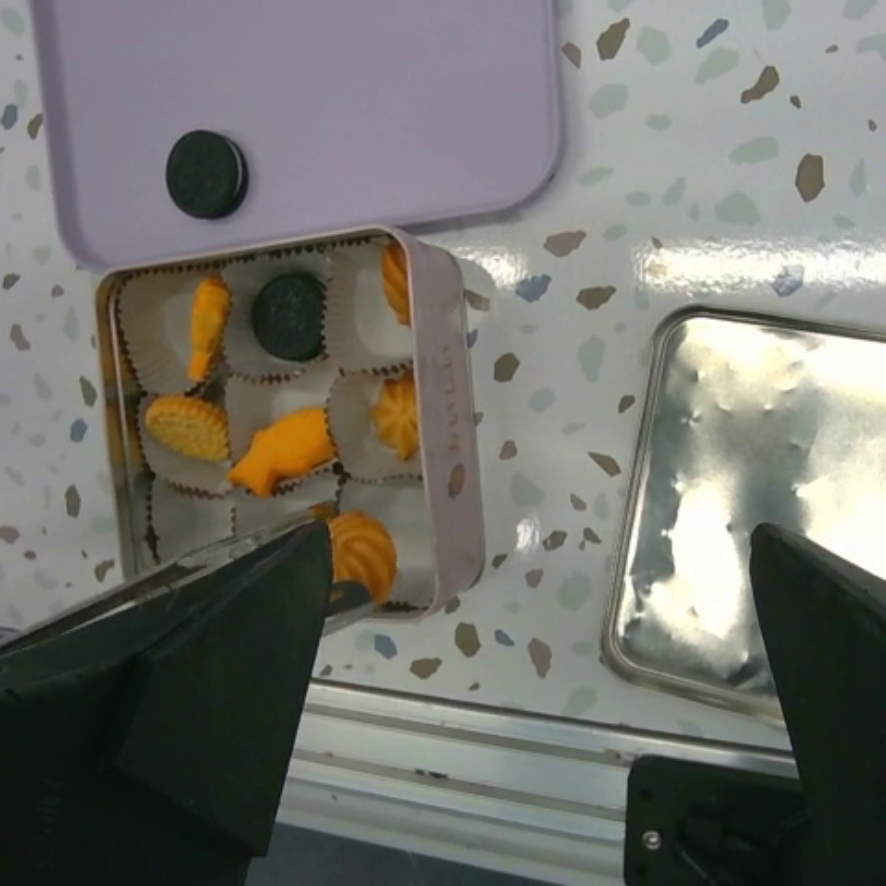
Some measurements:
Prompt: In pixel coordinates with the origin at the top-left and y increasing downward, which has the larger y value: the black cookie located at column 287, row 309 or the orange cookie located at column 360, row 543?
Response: the orange cookie

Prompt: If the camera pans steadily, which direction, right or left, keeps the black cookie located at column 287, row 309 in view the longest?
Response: left

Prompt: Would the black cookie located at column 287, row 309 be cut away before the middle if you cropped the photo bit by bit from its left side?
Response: yes

